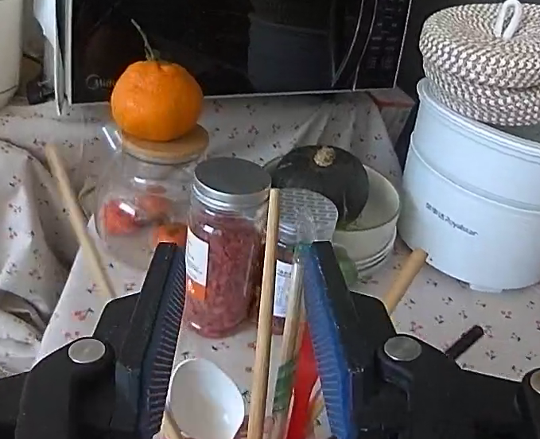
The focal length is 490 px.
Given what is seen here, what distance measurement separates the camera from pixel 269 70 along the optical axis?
22.88 inches

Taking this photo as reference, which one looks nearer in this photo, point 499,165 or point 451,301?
point 499,165

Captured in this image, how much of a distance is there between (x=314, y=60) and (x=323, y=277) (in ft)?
1.788

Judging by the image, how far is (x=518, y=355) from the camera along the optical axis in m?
0.431

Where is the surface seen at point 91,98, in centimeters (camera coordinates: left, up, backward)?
(19.2, 12.6, -48.5)

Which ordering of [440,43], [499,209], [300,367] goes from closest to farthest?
[300,367] → [440,43] → [499,209]

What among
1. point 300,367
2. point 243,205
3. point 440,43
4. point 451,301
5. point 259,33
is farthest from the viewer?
point 259,33

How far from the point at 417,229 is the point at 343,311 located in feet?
1.496

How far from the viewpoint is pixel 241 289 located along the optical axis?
0.395 metres

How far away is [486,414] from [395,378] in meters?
0.017

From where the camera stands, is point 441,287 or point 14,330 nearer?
point 441,287

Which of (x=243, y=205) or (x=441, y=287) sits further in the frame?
(x=441, y=287)

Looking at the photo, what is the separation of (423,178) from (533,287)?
20.0 centimetres

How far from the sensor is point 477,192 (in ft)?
1.478

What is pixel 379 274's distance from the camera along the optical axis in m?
0.521

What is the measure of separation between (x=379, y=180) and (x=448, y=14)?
0.647 feet

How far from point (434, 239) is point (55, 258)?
449 mm

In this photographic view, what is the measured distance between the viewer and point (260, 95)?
0.595 m

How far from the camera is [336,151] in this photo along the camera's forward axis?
501 mm

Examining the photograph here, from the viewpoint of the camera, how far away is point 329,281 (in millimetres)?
105

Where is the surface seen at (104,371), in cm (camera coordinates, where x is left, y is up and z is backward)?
(2.7, -2.7, -7.7)

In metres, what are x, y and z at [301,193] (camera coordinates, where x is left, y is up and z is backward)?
(-0.026, 0.021, -0.406)

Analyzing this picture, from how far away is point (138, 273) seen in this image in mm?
464
